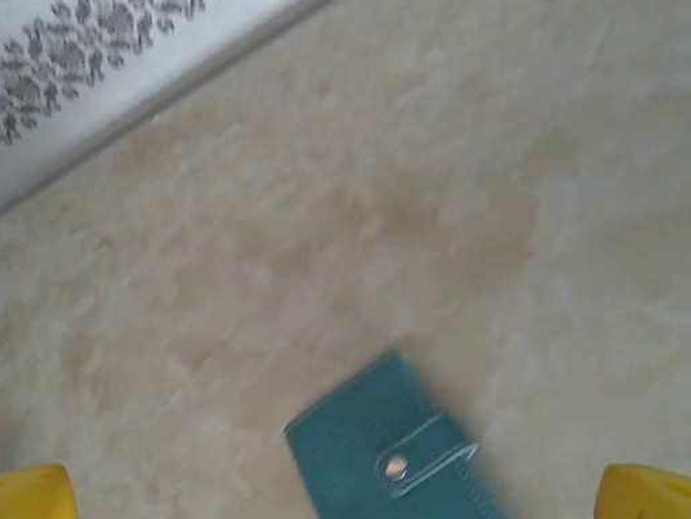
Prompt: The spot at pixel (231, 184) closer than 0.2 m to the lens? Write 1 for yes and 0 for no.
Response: 0

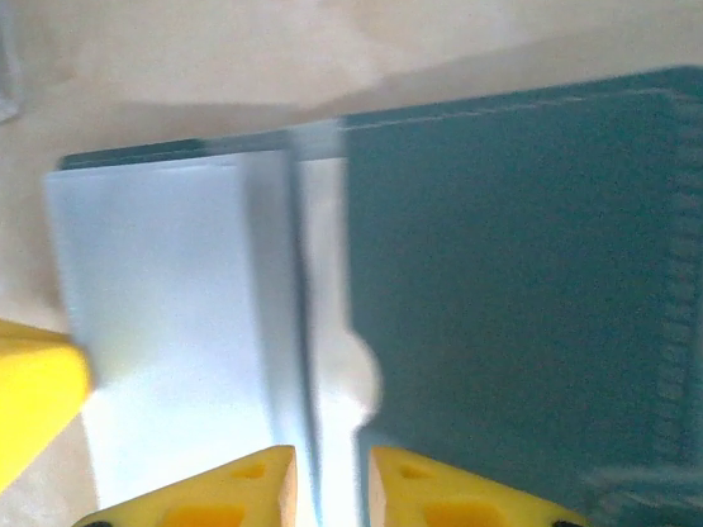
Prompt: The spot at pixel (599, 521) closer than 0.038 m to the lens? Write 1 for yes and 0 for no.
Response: 0

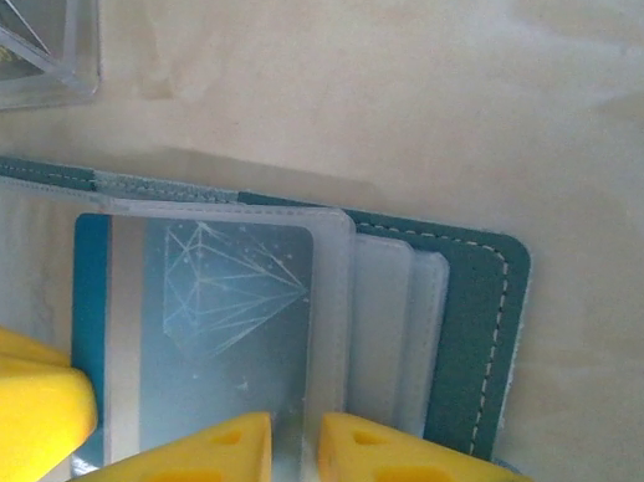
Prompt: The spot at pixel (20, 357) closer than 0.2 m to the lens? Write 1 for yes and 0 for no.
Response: 1

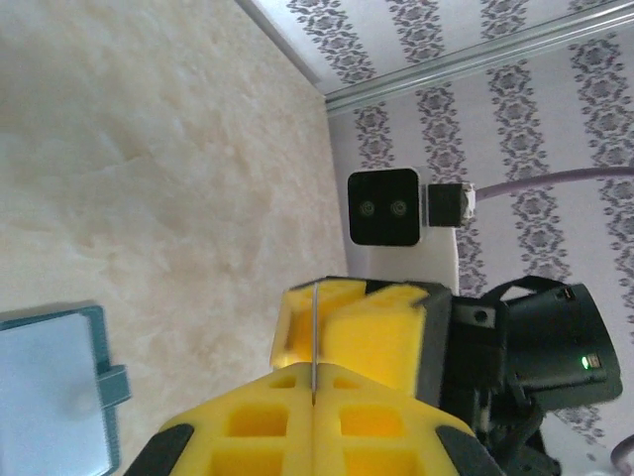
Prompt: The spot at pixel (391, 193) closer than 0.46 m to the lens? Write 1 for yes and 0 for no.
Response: 1

